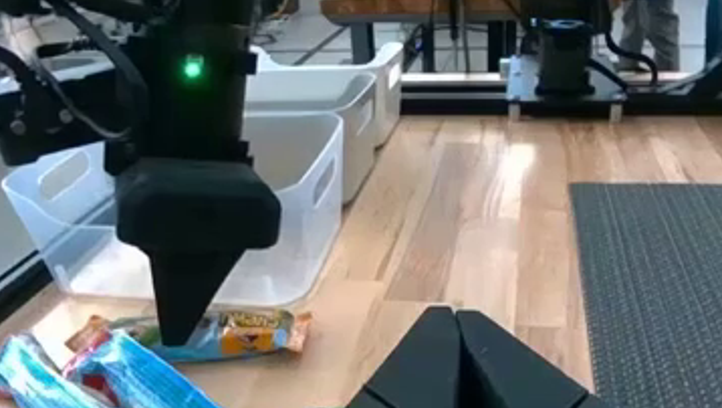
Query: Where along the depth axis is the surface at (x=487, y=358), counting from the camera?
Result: Roughly 8.3 centimeters
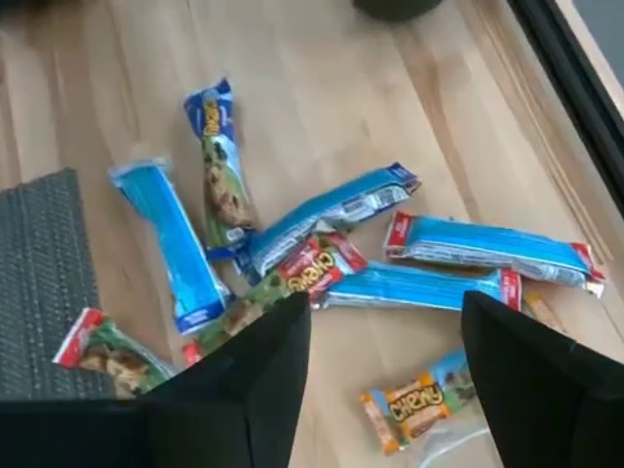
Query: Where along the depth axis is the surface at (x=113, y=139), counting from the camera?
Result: Roughly 34.5 centimeters
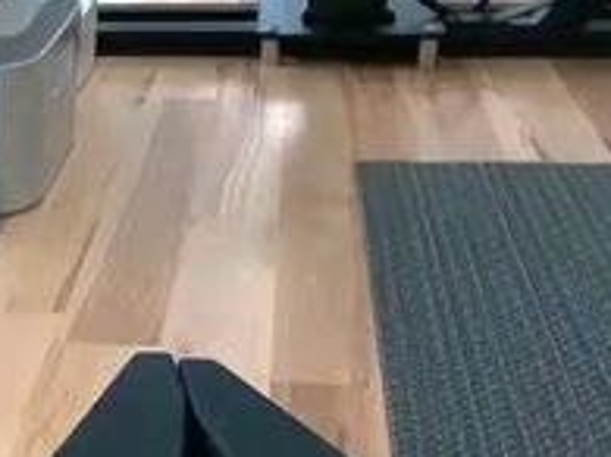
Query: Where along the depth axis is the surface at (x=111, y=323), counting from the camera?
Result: Roughly 41.6 centimeters
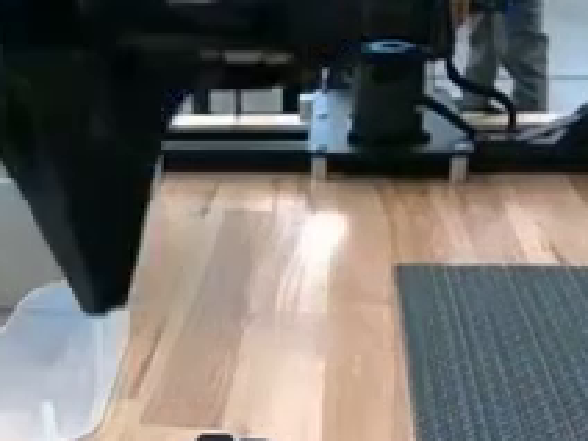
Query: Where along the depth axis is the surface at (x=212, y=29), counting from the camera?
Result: Roughly 29.2 centimeters
